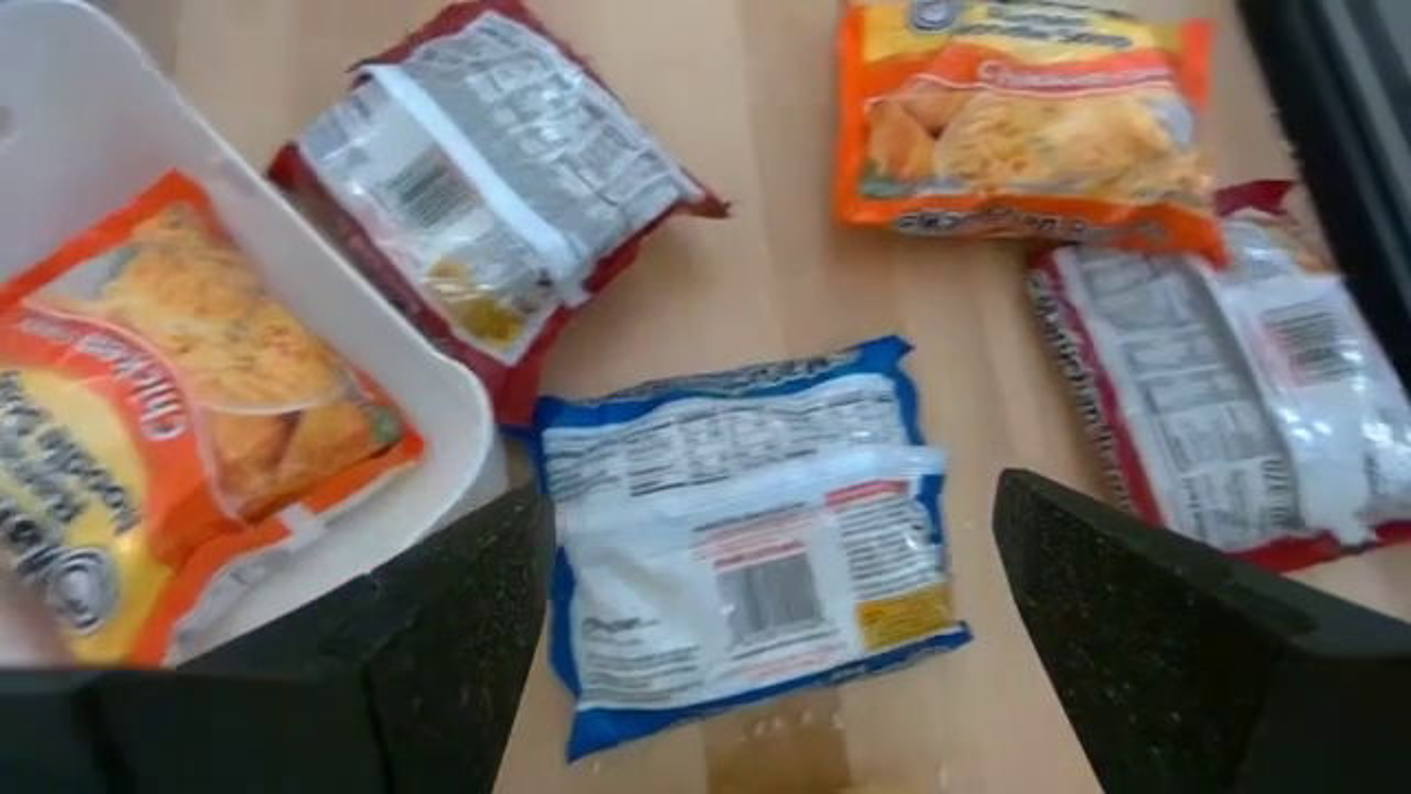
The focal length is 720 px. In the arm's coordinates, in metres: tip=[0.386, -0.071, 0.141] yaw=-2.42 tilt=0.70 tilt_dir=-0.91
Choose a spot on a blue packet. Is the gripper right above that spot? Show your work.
Blue packet: at (750, 561)
Where the gripper would land: (719, 582)
Gap right in the image ~ 0.010 m
Gap up in the image ~ 0.007 m
Image right, in the arm's axes = (cos(yaw), sin(yaw)) = (cos(-2.42), sin(-2.42)) = (-0.751, -0.661)
Image up, in the arm's axes = (-sin(yaw), cos(yaw)) = (0.661, -0.751)
Move = gap right * image right + gap up * image up = 0.010 * (-0.751, -0.661) + 0.007 * (0.661, -0.751) = (-0.003, -0.012) m
Goal = tip + move = (0.386, -0.071) + (-0.003, -0.012) = (0.383, -0.083) m
Length of the move = sqrt((-0.003)**2 + (-0.012)**2) = 0.012 m
Lined up (within 0.02 m)? 0.012 < 0.02, so yes
